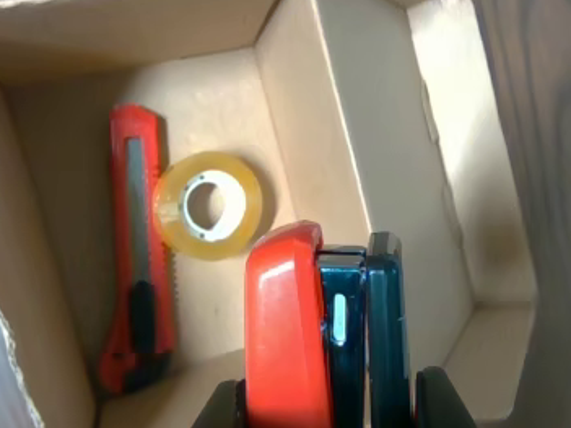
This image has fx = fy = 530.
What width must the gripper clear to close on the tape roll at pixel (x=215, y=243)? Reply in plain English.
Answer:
The estimated width of the tape roll at pixel (x=215, y=243) is 0.057 meters.
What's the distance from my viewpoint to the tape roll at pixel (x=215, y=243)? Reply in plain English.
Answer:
The distance between the lens and the tape roll at pixel (x=215, y=243) is 0.285 meters.
